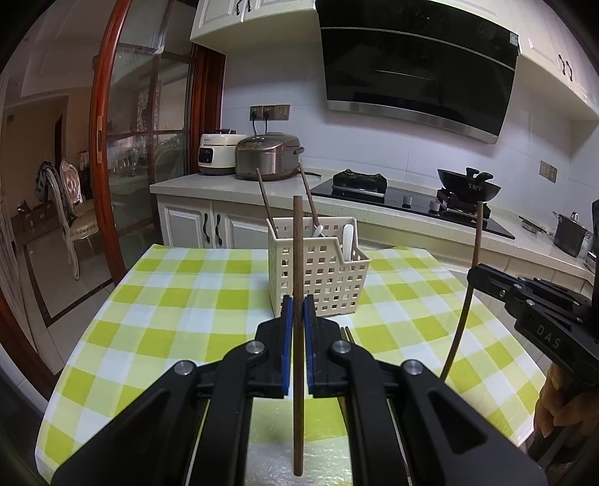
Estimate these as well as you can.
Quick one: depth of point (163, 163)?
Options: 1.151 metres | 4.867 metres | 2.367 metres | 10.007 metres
1.151 metres
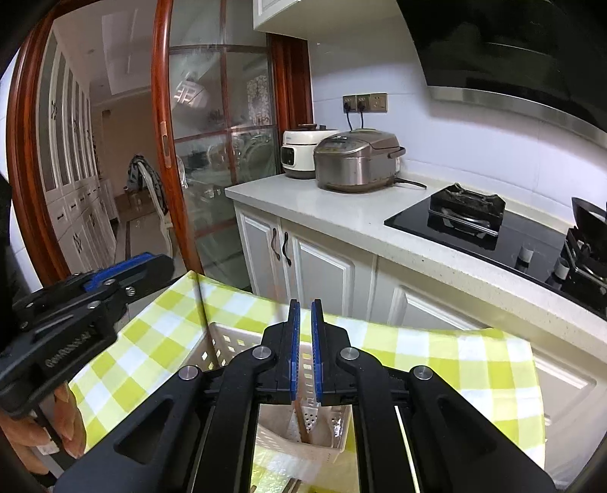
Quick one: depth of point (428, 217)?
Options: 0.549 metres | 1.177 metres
0.549 metres
